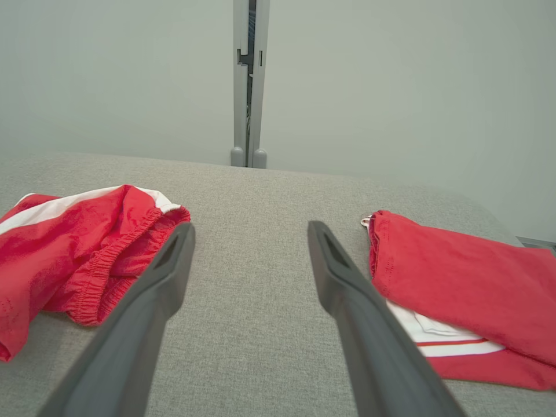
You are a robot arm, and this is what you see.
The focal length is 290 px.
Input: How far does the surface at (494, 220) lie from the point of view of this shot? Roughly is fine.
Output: 19 inches
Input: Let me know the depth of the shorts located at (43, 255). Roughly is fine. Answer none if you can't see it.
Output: 9 inches
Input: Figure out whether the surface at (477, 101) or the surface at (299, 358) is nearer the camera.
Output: the surface at (299, 358)
